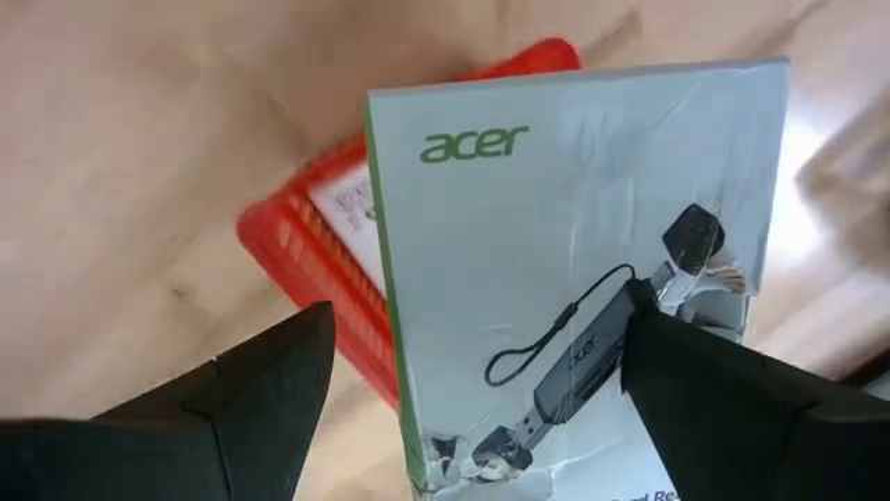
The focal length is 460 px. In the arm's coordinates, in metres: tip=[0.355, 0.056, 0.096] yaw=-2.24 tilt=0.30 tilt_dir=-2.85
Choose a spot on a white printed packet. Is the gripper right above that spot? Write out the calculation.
White printed packet: pixel (584, 265)
Going straight down, the gripper lands at: (486, 326)
Offset right in the image ≈ 0.017 m
Offset up in the image ≈ 0.021 m
Image right, in the arm's axes = (cos(yaw), sin(yaw)) = (cos(-2.24), sin(-2.24)) = (-0.620, -0.784)
Image up, in the arm's axes = (-sin(yaw), cos(yaw)) = (0.784, -0.620)
Move = offset right × image right + offset up × image up = 0.017 × (-0.620, -0.784) + 0.021 × (0.784, -0.620) = (0.006, -0.026) m
New position = tip + move = (0.355, 0.056) + (0.006, -0.026) = (0.361, 0.030) m
Length of the move = √(0.006² + (-0.026)²) = 0.027 m
Lined up (within 0.02 m)? 0.027 ≥ 0.02, so no
